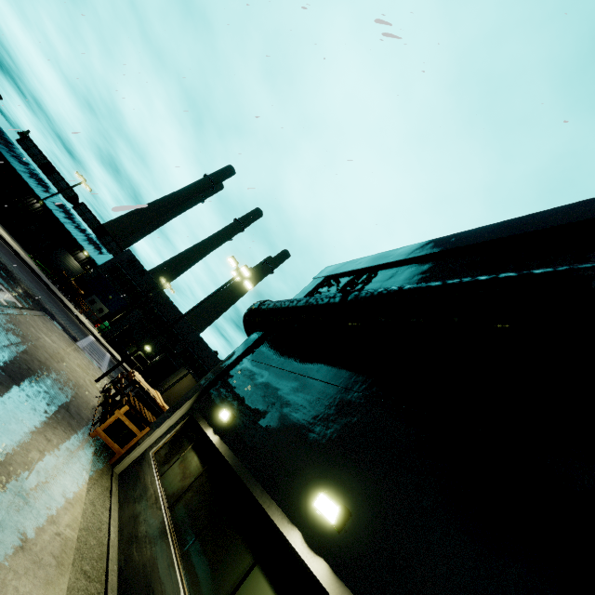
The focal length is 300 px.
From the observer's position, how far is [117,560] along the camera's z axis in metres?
5.66

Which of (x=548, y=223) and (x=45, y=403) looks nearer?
(x=548, y=223)

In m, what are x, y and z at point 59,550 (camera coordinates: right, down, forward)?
(-3.58, 3.82, 4.48)

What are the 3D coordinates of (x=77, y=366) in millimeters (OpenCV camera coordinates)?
(-10520, 3314, 14234)

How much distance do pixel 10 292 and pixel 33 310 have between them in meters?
1.97

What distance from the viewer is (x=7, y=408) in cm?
625

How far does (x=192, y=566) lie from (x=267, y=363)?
5.19 meters

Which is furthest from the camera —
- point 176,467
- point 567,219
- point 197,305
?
point 197,305

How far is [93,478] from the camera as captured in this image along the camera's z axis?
7492 mm

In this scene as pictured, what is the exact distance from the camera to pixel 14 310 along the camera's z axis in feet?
40.3

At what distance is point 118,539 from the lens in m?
6.17

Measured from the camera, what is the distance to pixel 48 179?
159 feet

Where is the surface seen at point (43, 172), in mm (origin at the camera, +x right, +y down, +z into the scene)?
(-41265, -20293, 48281)

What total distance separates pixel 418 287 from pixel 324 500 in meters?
3.54

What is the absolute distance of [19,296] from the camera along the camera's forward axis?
54.4 feet

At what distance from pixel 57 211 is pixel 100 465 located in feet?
157

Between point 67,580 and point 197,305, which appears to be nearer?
point 67,580

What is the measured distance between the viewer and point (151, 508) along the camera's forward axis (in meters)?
6.45

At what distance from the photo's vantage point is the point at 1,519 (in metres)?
4.02

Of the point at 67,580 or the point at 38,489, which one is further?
the point at 38,489

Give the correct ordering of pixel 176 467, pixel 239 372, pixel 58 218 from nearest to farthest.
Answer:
pixel 176 467 → pixel 239 372 → pixel 58 218

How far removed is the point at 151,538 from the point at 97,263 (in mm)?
47248

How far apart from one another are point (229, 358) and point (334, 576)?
8537 millimetres
